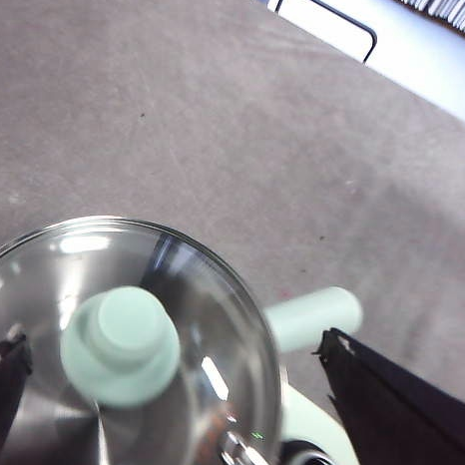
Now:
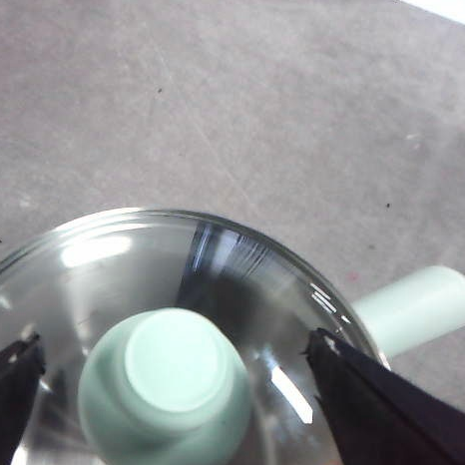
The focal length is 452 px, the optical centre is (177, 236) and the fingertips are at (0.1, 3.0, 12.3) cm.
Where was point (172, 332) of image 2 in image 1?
[130, 300]
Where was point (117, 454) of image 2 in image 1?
[87, 380]
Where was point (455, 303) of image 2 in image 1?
[344, 315]
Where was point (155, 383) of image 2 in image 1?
[117, 330]
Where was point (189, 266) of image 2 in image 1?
[150, 266]
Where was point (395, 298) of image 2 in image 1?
[300, 307]
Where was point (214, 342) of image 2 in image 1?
[157, 309]
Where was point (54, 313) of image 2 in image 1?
[41, 291]
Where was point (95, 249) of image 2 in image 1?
[77, 245]
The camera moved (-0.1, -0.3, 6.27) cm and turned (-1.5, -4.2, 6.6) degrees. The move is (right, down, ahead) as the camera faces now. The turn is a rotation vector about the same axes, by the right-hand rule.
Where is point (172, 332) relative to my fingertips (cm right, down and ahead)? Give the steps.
Match in image 1: (130, 300)
Lens distortion: small
With the camera's turn undone = (130, 300) rotated by (1.5, 4.2, -6.6) degrees = (170, 291)
Parallax in y = 291 - 332 = -41 px
Pixels from centre = 291 - 236 = 55 px
Depth = (focal length · move down - pixels from centre · move ahead) / parallax = (452 · (-0.3) - 55 · 6.27) / (-41) = (-135.6 - 344.85) / (-41) = -480.45 / (-41) = 11.7 cm
Right of the camera = (x - centre x) · depth / focal length = (172 - 177) · 11.7 / 452 = -0.1 cm
Down from the camera = (y - centre y) · depth / focal length = (332 - 236) · 11.7 / 452 = 2.5 cm
Offset = (right, down, depth) - fingertips = (-0.1, 2.5, 11.7) - (0.1, 3.0, 12.3) = (-0.2, -0.5, -0.6) cm
Between the fingers? yes
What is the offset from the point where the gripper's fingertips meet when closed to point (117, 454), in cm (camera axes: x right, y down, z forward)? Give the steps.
Match in image 1: (87, 380)
Lens distortion: small
With the camera's turn undone = (87, 380) rotated by (1.5, 4.2, -6.6) degrees = (138, 373)
Parallax in y = 373 - 454 = -81 px
Pixels from centre = 373 - 236 = 137 px
Depth = (focal length · move down - pixels from centre · move ahead) / parallax = (452 · (-0.3) - 137 · 6.27) / (-81) = (-135.6 - 858.99) / (-81) = -994.59 / (-81) = 12.3 cm
Right of the camera = (x - centre x) · depth / focal length = (117 - 177) · 12.3 / 452 = -1.6 cm
Down from the camera = (y - centre y) · depth / focal length = (454 - 236) · 12.3 / 452 = 5.9 cm
Offset = (right, down, depth) - fingertips = (-1.6, 5.9, 12.3) - (0.1, 3.0, 12.3) = (-1.7, 2.9, 0.0) cm
Between the fingers? no
